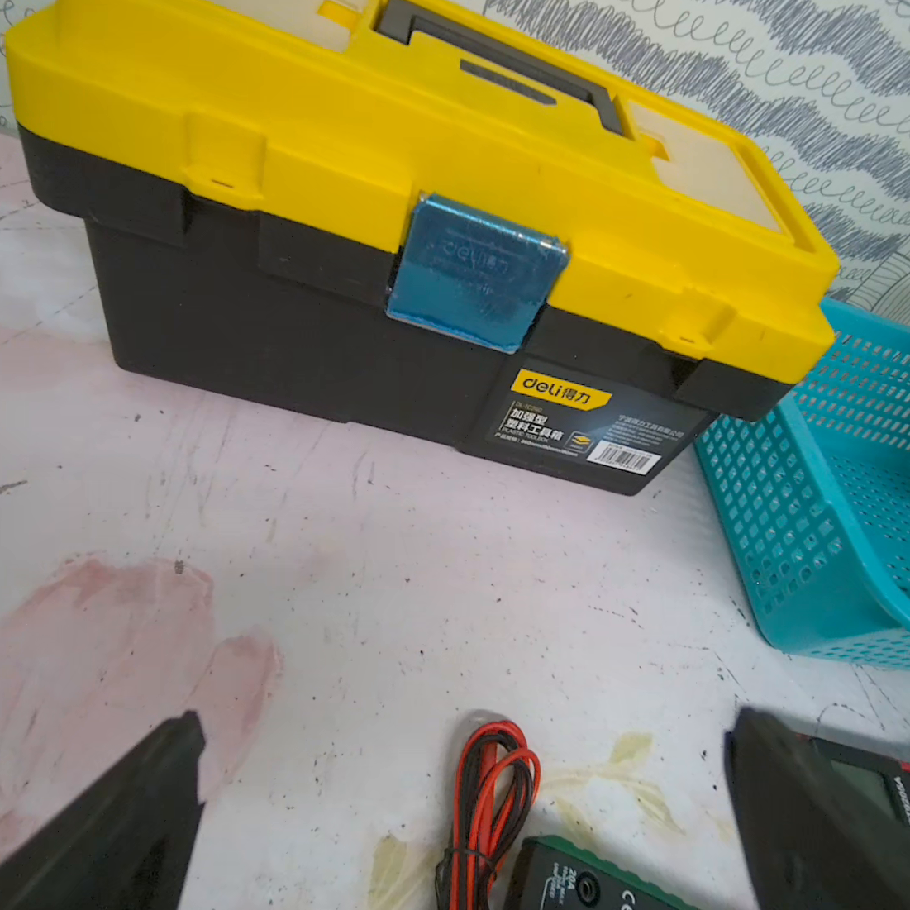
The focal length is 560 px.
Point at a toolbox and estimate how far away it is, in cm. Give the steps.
Pixel: (415, 231)
Endpoints: (15, 106), (819, 307)
Size in pixels = √((819 - 15)² + (307 - 106)²) = 829 px
Physical size ≈ 33.3 cm
Distance from the camera = focal length · physical size / size in pixels = 560 · 33.3 / 829 = 22.5 cm
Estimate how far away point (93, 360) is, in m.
0.308
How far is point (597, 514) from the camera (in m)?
0.362
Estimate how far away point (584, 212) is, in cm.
22.7
